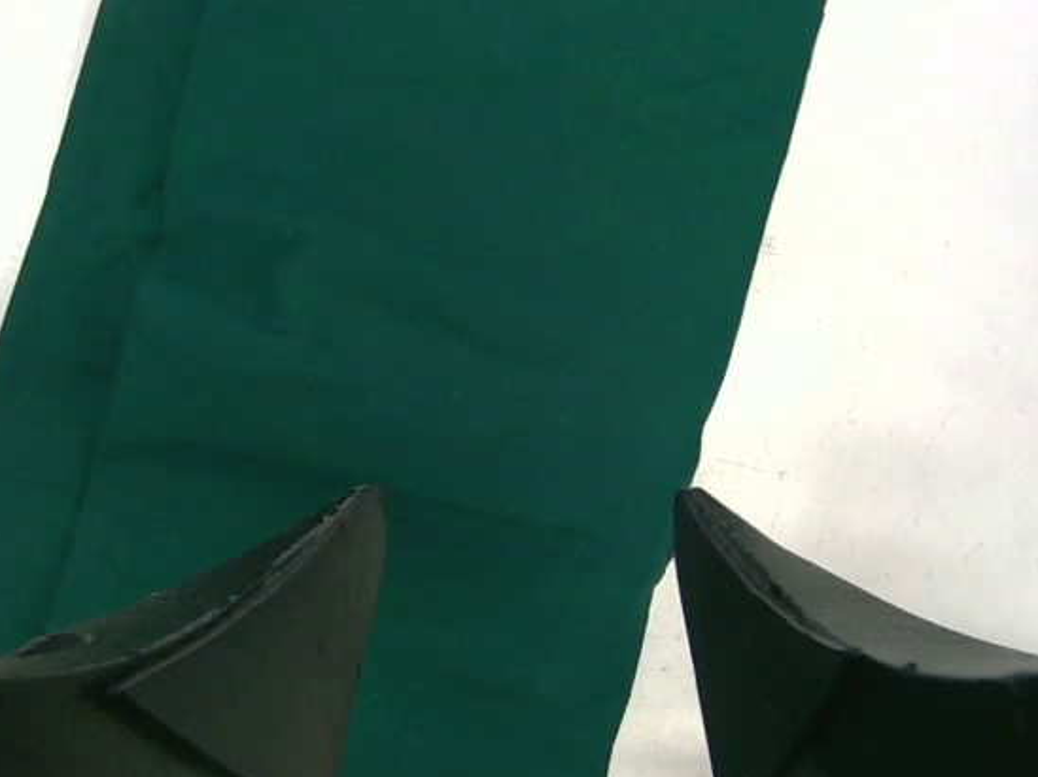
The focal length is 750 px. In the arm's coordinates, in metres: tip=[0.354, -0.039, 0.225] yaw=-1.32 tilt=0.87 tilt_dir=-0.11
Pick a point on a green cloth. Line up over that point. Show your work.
Green cloth: pixel (401, 222)
Spot straight below the gripper: (374, 413)
Error right in the picture ≈ 0.013 m
Error up in the picture ≈ 0.087 m
Picture right, in the arm's axes = (cos(yaw), sin(yaw)) = (cos(-1.32), sin(-1.32)) = (0.248, -0.969)
Picture up, in the arm's axes = (-sin(yaw), cos(yaw)) = (0.969, 0.248)
Move = error right * picture right + error up * picture up = 0.013 * (0.248, -0.969) + 0.087 * (0.969, 0.248) = (0.088, 0.009) m
New position = tip + move = (0.354, -0.039) + (0.088, 0.009) = (0.442, -0.030) m
Length of the move = sqrt(0.088^2 + 0.009^2) = 0.088 m
Lined up before moving (within 0.02 m)? 0.088 >= 0.02, so no
